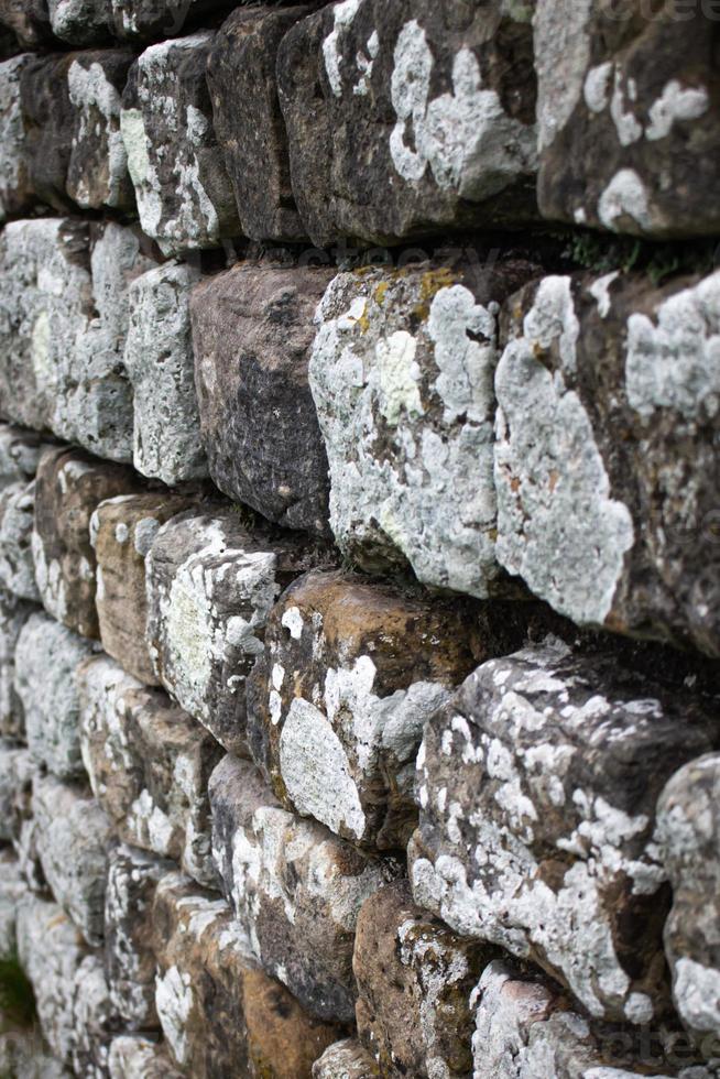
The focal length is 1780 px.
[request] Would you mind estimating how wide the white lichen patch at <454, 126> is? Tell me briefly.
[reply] I'd put it at 0.09 meters.
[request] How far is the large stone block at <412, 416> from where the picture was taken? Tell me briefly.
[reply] It's roughly 1.41 meters from the lens.
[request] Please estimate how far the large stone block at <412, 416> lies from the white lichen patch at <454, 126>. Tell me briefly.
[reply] Around 0.24 meters, point to point.
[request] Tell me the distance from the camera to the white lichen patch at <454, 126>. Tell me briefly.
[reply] Somewhere near 1.30 meters.
